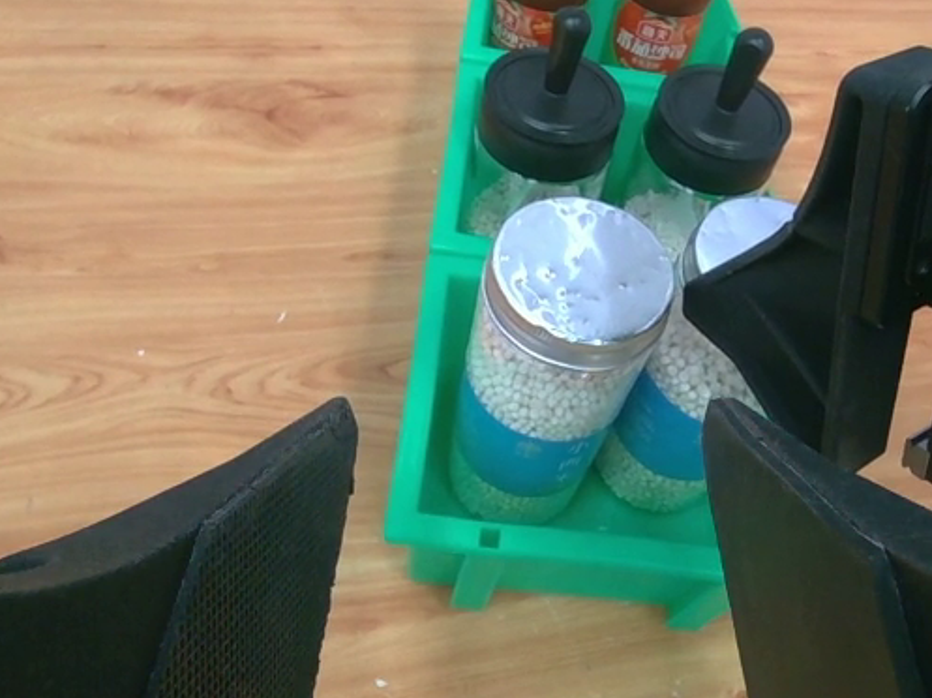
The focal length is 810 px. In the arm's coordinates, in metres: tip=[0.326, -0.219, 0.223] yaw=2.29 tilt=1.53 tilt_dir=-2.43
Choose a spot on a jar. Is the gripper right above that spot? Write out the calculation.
Jar: pixel (576, 276)
Going straight down, the gripper lands at: (448, 682)
Gap right in the image ≈ 0.020 m
Gap up in the image ≈ 0.078 m
Image right, in the arm's axes = (cos(yaw), sin(yaw)) = (cos(2.29), sin(2.29)) = (-0.659, 0.752)
Image up, in the arm's axes = (-sin(yaw), cos(yaw)) = (-0.752, -0.659)
Move = gap right * image right + gap up * image up = 0.020 * (-0.659, 0.752) + 0.078 * (-0.752, -0.659) = (-0.072, -0.036) m
Target = tip + move = (0.326, -0.219) + (-0.072, -0.036) = (0.254, -0.255) m
Distance to move = sqrt((-0.072)^2 + (-0.036)^2) = 0.080 m
Lined up (within 0.02 m)? 0.080 >= 0.02, so no
